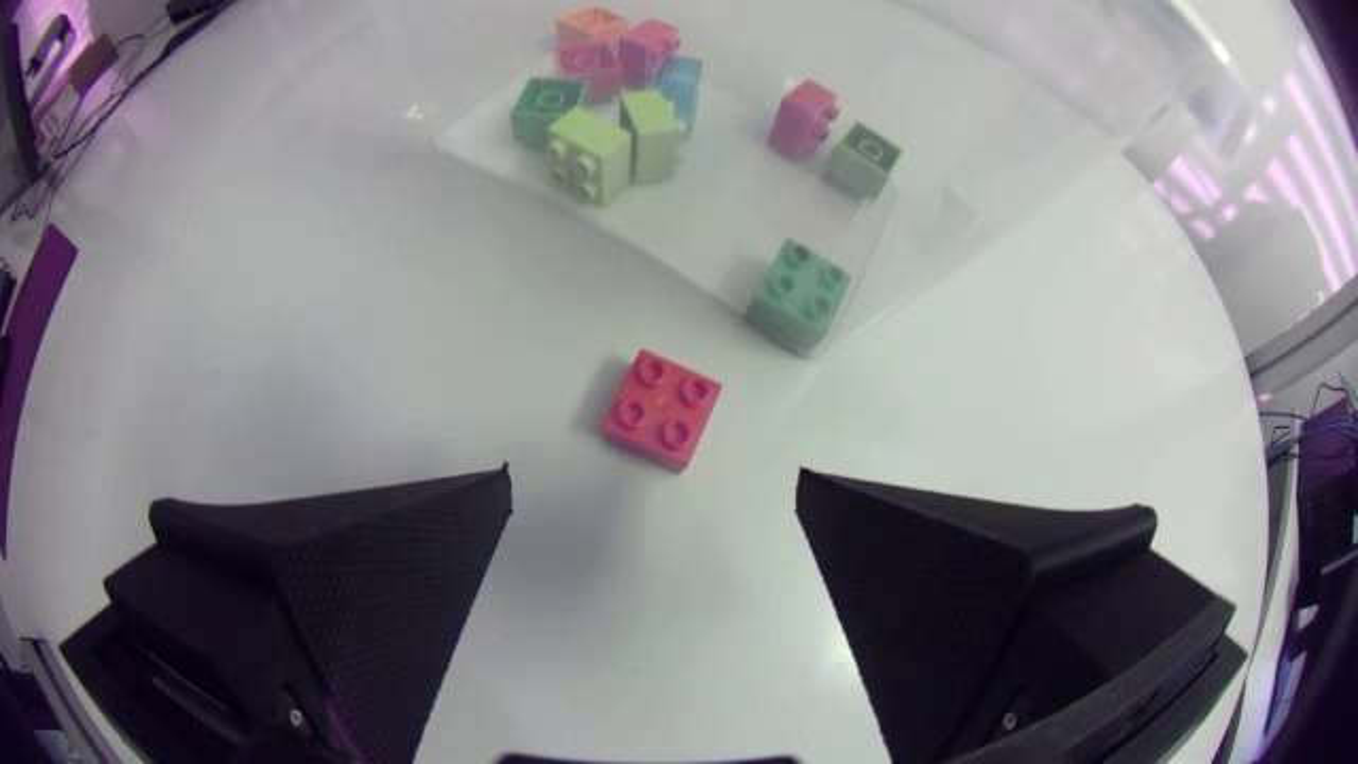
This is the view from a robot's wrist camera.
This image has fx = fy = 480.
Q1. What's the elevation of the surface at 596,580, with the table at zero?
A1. Around 0.0 cm

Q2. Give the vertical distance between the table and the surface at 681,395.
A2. Around 2.1 cm

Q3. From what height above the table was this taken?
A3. Around 17.3 cm

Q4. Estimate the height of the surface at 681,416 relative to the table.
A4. Around 1.9 cm

